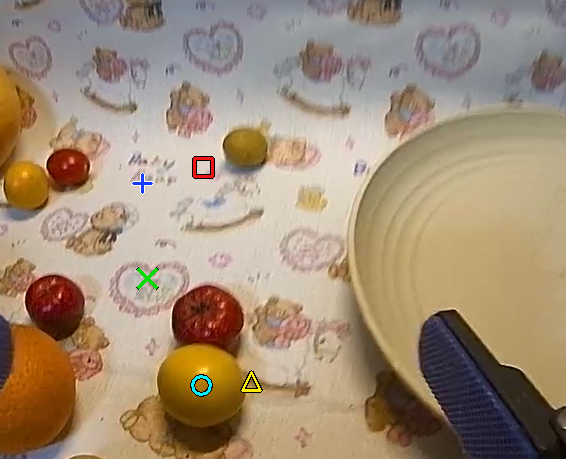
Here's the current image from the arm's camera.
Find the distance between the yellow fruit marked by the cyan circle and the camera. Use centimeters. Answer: Maybe 15.4 cm.
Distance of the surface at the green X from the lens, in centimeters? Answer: The surface at the green X sits about 22.1 cm away.
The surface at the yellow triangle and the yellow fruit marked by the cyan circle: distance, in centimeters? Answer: The distance is about 3.1 cm.
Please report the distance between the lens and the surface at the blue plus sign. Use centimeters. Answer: Close to 27.2 cm.
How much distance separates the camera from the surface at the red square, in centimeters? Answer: That's 27.8 cm.
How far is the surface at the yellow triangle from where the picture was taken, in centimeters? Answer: That's 18.0 cm.
